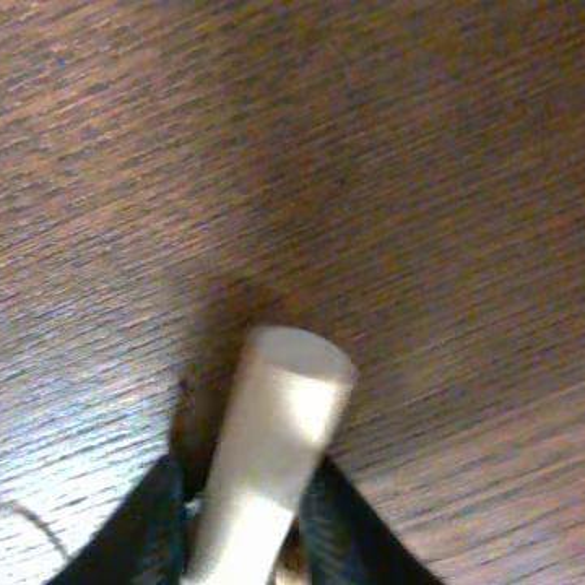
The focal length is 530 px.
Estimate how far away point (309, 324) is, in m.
0.090
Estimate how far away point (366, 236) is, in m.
0.085
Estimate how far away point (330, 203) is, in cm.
8.4
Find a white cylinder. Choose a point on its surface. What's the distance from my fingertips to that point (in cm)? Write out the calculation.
Where the fingertips would meet: at (243, 480), depth ≈ 9.5 cm
White cylinder: at (296, 374), depth ≈ 7.9 cm
Ahead = object depth − fingertip depth = 7.9 − 9.5 = -1.6 cm
Right of the fingertips ≈ 0.8 cm
Down from the fingertips ≈ -2.2 cm
Distance = √(ahead² + right² + down²) = √((-1.6)² + 0.8² + (-2.2)²) = 2.8 cm
